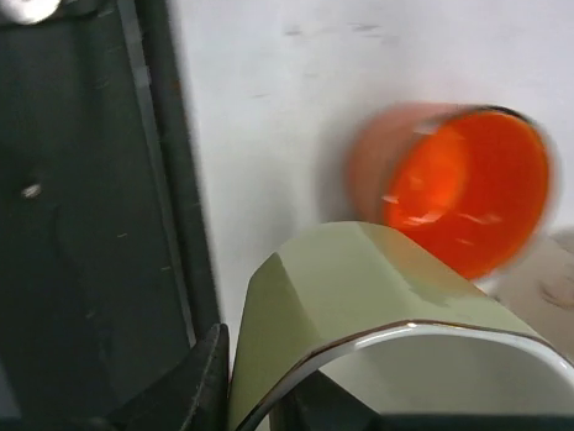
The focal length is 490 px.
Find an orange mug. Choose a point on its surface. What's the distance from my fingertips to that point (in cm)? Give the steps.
Where the fingertips would meet: pixel (248, 337), depth ≈ 14.9 cm
Orange mug: pixel (456, 175), depth ≈ 29.0 cm
Ahead = object depth - fingertip depth = 29.0 - 14.9 = 14.1 cm
Right of the fingertips ≈ 12.2 cm
Down from the fingertips ≈ -7.9 cm
Distance = √(ahead² + right² + down²) = √(14.1² + 12.2² + (-7.9)²) = 20.2 cm
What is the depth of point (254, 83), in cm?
28.6
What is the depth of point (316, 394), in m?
0.09
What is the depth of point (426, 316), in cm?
11.1
